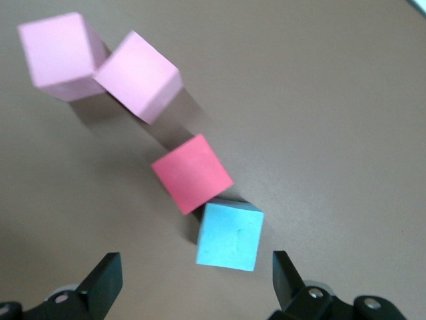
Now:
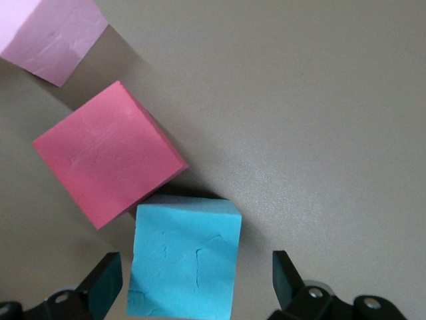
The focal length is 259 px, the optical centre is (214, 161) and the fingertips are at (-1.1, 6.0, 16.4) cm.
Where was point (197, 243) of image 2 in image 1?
[238, 226]
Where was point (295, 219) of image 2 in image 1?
[292, 218]
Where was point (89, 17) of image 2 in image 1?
[176, 86]
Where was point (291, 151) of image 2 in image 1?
[292, 175]
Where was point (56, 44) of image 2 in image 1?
[158, 104]
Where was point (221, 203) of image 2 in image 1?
[249, 205]
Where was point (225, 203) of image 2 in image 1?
[251, 205]
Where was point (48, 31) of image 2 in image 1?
[158, 99]
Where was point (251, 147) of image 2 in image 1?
[267, 170]
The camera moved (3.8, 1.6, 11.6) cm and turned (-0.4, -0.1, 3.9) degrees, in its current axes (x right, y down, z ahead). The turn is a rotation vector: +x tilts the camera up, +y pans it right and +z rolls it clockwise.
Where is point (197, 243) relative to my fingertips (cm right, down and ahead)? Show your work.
Match in image 1: (238, 226)
Lens distortion: small
Corrected for the turn = (238, 226) rotated by (0.4, 0.1, -3.9) degrees = (243, 222)
Disparity in x = 243 - 197 = 46 px
Pixels from centre = 243 - 214 = 29 px
Depth = (focal length * move right - pixels from centre * move ahead) / disparity = (259 * 3.8 - 29 * 11.6) / 46 = (984.2 - 336.4) / 46 = 647.8 / 46 = 14.1 cm
Right of the camera = (x - centre x) * depth / focal length = (197 - 214) * 14.1 / 259 = -0.9 cm
Down from the camera = (y - centre y) * depth / focal length = (243 - 161) * 14.1 / 259 = 4.5 cm
Offset = (right, down, depth) - fingertips = (-0.9, 4.5, 14.1) - (-1.1, 6.0, 16.4) = (0.2, -1.5, -2.3) cm
Between the fingers? maybe
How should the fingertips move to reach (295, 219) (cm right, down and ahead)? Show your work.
Match in image 1: (292, 218)
Lens distortion: small
Corrected for the turn = (292, 218) rotated by (0.4, 0.1, -3.9) degrees = (296, 211)
Disparity in y = 211 - 219 = -8 px, too small to triangulate
Depth by eye: about 20.4 cm
Right of the camera = (x - centre x) * depth / focal length = (295 - 214) * 20.4 / 259 = 6.4 cm
Down from the camera = (y - centre y) * depth / focal length = (219 - 161) * 20.4 / 259 = 4.6 cm
Offset = (right, down, depth) - fingertips = (6.4, 4.6, 20.4) - (-1.1, 6.0, 16.4) = (7.5, -1.4, 4.0) cm
Between the fingers? no
